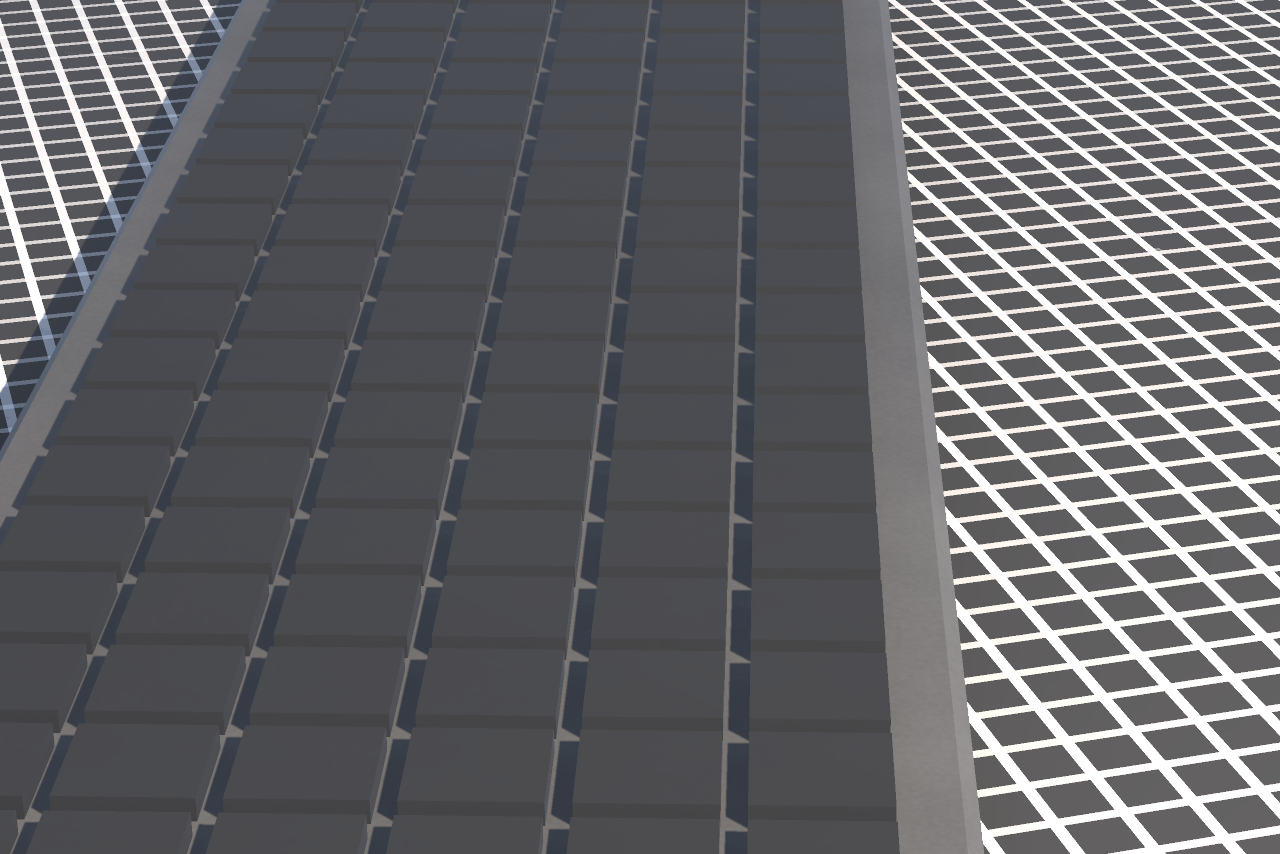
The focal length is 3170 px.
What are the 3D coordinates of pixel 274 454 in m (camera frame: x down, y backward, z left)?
(0.004, -0.426, 0.049)

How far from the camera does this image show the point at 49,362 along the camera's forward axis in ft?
1.53

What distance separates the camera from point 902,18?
0.67 metres

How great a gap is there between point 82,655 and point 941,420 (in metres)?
0.15

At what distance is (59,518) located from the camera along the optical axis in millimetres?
409

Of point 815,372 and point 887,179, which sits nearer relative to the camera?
point 815,372

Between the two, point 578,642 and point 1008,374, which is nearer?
point 578,642

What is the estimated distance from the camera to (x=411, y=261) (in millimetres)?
492

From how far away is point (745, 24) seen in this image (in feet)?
2.02

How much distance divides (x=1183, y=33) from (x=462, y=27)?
0.15 m

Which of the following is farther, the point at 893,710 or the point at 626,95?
the point at 626,95

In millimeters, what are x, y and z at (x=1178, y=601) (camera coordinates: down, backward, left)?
(23, -422, -72)

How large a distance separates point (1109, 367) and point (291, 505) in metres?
0.14

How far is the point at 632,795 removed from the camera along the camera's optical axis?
34.4 centimetres

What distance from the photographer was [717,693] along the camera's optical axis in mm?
365

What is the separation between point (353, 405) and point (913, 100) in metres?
0.21

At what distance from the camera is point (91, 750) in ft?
1.16
